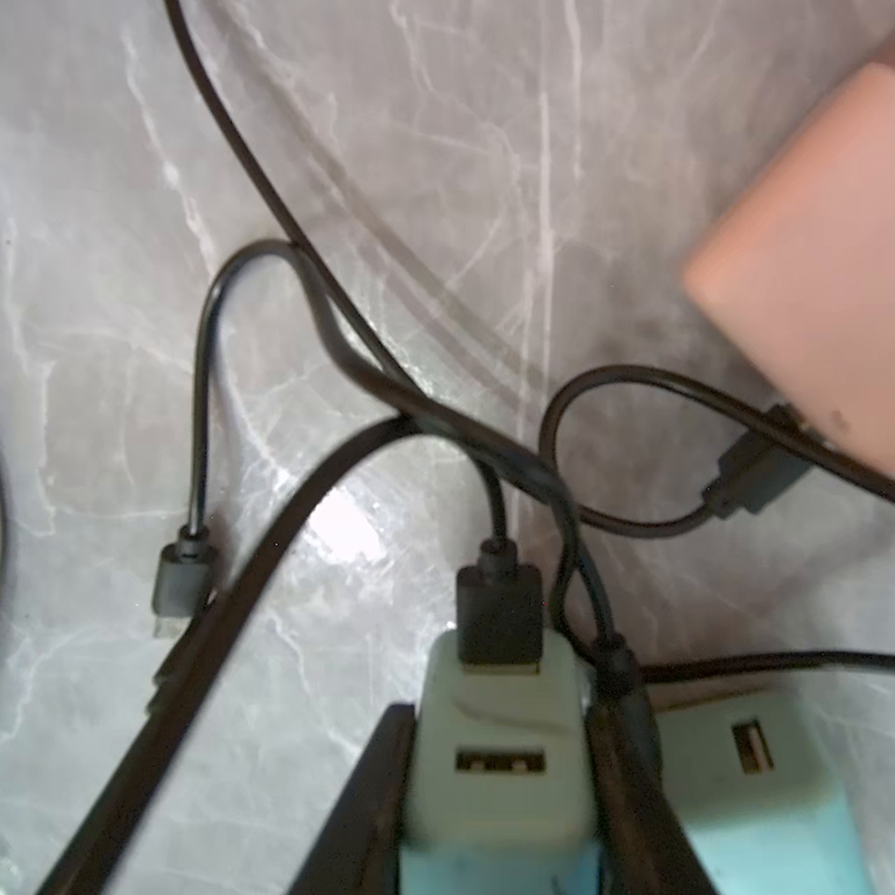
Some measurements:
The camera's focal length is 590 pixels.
The green charger near (495, 804) has a depth from the camera of 7 cm.
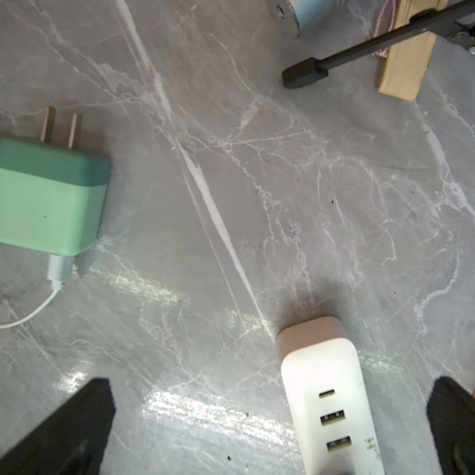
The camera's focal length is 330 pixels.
The white power strip near (327, 409) has a depth from the camera of 17 cm.
